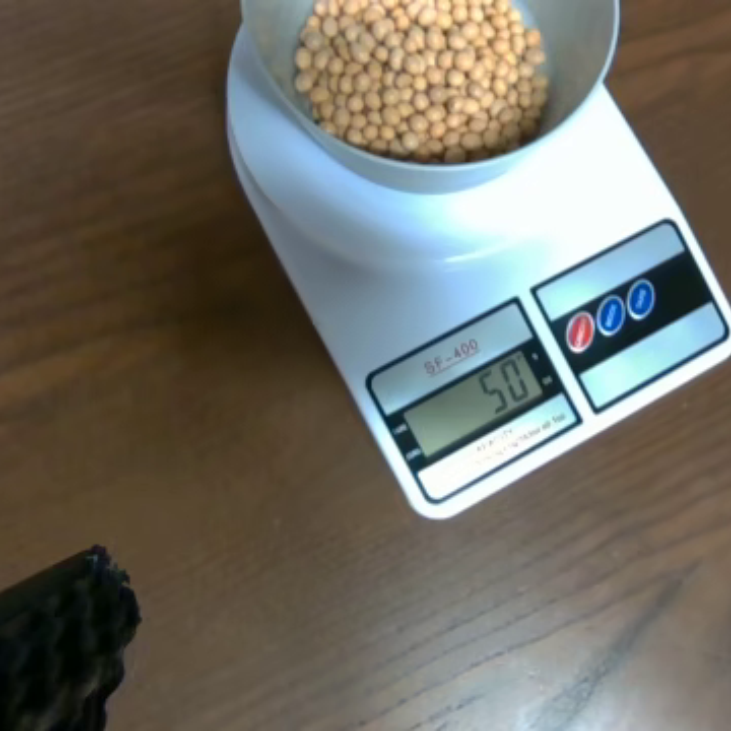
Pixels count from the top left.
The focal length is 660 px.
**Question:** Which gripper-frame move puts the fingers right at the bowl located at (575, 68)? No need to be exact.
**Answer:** 45 millimetres to the right, 65 millimetres up, 182 millimetres forward

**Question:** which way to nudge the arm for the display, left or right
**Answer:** right

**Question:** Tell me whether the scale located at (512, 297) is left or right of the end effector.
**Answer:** right

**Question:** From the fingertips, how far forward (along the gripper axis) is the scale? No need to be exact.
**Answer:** around 172 millimetres

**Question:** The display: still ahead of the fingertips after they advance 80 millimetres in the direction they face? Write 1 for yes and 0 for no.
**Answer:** 1

